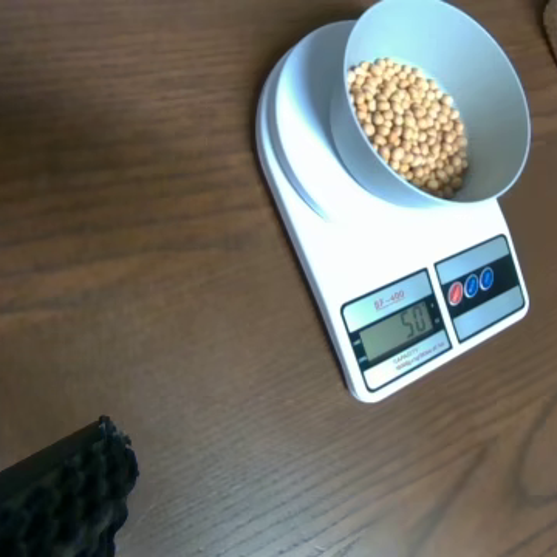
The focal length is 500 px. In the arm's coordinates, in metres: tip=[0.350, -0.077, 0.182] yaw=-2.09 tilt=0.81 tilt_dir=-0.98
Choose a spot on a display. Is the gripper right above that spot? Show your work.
Display: pixel (404, 325)
Where the gripper would land: (190, 422)
Error right in the picture ≈ 0.120 m
Error up in the picture ≈ 0.058 m
Picture right, in the arm's axes = (cos(yaw), sin(yaw)) = (cos(-2.09), sin(-2.09)) = (-0.496, -0.868)
Picture up, in the arm's axes = (-sin(yaw), cos(yaw)) = (0.868, -0.496)
Move = error right × picture right + error up × picture up = 0.120 × (-0.496, -0.868) + 0.058 × (0.868, -0.496) = (-0.009, -0.133) m
New position = tip + move = (0.350, -0.077) + (-0.009, -0.133) = (0.341, -0.210) m
Distance to move = √((-0.009)² + (-0.133)²) = 0.133 m
Lined up (within 0.02 m)? 0.133 ≥ 0.02, so no
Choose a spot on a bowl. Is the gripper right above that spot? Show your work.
Bowl: pixel (421, 33)
Where the gripper would land: (190, 422)
Error right in the picture ≈ 0.101 m
Error up in the picture ≈ 0.225 m
Picture right, in the arm's axes = (cos(yaw), sin(yaw)) = (cos(-2.09), sin(-2.09)) = (-0.496, -0.868)
Picture up, in the arm's axes = (-sin(yaw), cos(yaw)) = (0.868, -0.496)
Move = error right × picture right + error up × picture up = 0.101 × (-0.496, -0.868) + 0.225 × (0.868, -0.496) = (0.145, -0.199) m
New position = tip + move = (0.350, -0.077) + (0.145, -0.199) = (0.495, -0.276) m
Distance to move = √(0.145² + (-0.199)²) = 0.246 m
Lined up (within 0.02 m)? 0.246 ≥ 0.02, so no
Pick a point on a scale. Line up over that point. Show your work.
Scale: pixel (412, 269)
Where the gripper would land: (190, 422)
Error right in the picture ≈ 0.123 m
Error up in the picture ≈ 0.093 m
Picture right, in the arm's axes = (cos(yaw), sin(yaw)) = (cos(-2.09), sin(-2.09)) = (-0.496, -0.868)
Picture up, in the arm's axes = (-sin(yaw), cos(yaw)) = (0.868, -0.496)
Move = error right × picture right + error up × picture up = 0.123 × (-0.496, -0.868) + 0.093 × (0.868, -0.496) = (0.020, -0.153) m
New position = tip + move = (0.350, -0.077) + (0.020, -0.153) = (0.370, -0.230) m
Distance to move = √(0.020² + (-0.153)²) = 0.154 m
Lined up already (within 0.02 m)? 0.154 ≥ 0.02, so no
